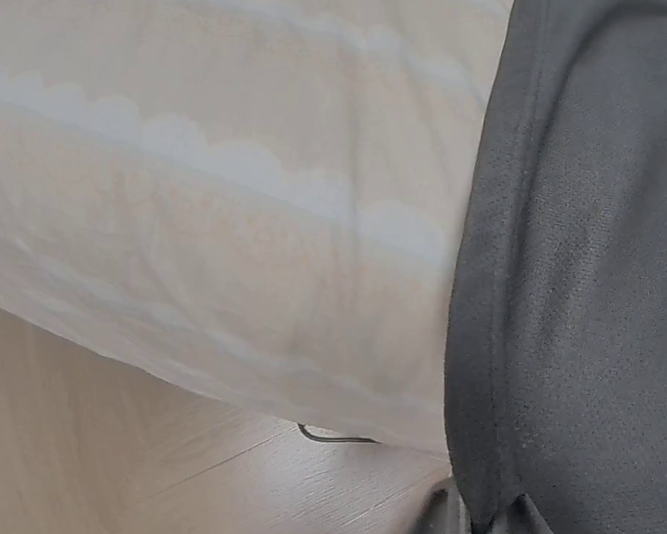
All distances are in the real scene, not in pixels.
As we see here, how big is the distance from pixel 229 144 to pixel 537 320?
0.396 ft

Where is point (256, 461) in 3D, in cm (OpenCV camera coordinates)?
(-10.9, 24.0, 46.8)

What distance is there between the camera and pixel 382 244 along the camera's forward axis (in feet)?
0.395

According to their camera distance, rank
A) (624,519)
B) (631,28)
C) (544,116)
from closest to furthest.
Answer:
(624,519) < (544,116) < (631,28)

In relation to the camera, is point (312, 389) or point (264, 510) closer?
point (312, 389)

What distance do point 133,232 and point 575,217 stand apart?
16.5cm

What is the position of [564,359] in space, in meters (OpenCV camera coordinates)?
(0.079, 0.033, 0.113)

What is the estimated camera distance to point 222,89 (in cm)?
13.8

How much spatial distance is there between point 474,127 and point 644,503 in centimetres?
16.1

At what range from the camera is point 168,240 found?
0.133m

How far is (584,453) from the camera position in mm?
101

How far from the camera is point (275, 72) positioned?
14.2cm

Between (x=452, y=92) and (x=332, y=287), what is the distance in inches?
3.62

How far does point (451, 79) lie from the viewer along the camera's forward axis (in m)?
0.144

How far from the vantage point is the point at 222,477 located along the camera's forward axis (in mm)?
459

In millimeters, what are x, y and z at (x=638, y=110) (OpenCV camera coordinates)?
(149, -87, 145)

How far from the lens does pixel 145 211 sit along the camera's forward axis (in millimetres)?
132

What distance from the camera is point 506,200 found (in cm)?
11.9

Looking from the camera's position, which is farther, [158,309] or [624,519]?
[158,309]

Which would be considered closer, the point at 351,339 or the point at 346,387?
the point at 351,339

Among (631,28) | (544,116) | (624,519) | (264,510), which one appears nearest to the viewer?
(624,519)

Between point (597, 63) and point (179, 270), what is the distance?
22.0 centimetres

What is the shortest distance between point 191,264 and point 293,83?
0.073 m
